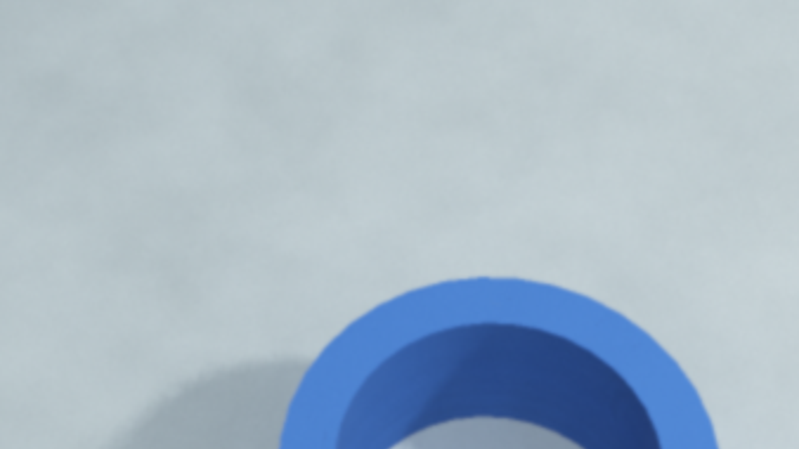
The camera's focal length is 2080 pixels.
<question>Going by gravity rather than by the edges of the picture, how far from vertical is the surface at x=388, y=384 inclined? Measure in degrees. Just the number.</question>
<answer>0</answer>
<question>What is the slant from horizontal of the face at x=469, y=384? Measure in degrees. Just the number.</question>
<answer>90</answer>
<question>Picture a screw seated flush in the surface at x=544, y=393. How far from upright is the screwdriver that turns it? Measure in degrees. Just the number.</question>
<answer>90</answer>
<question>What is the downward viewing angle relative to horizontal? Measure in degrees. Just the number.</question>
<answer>57</answer>
